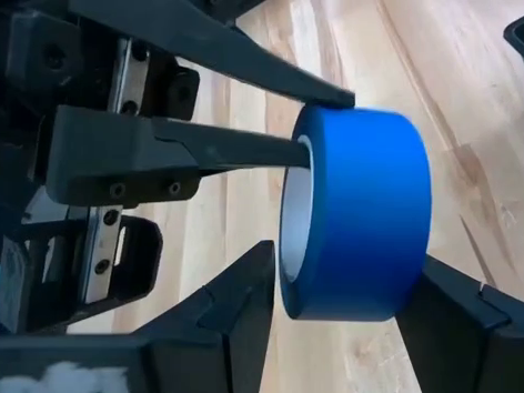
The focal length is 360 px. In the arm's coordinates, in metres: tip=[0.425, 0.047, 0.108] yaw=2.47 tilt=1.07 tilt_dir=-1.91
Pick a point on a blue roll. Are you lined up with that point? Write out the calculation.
Blue roll: at (355, 210)
Spot straight below the gripper: (338, 259)
Gap right in the picture ~ 0.019 m
Gap up in the picture ~ -0.006 m, after correcting for the viewing angle (in raw pixels, the point is above the landing spot)
Picture right, in the arm's axes = (cos(yaw), sin(yaw)) = (cos(2.47), sin(2.47)) = (-0.783, 0.622)
Picture up, in the arm's axes = (-sin(yaw), cos(yaw)) = (-0.622, -0.783)
Move = gap right * picture right + gap up * picture up = 0.019 * (-0.783, 0.622) + (-0.006) * (-0.622, -0.783) = (-0.011, 0.017) m
Goal = tip + move = (0.425, 0.047) + (-0.011, 0.017) = (0.414, 0.064) m
Distance to move = sqrt((-0.011)**2 + 0.017**2) = 0.02025 m
Lined up (within 0.02 m)? 0.02025 >= 0.02, so no
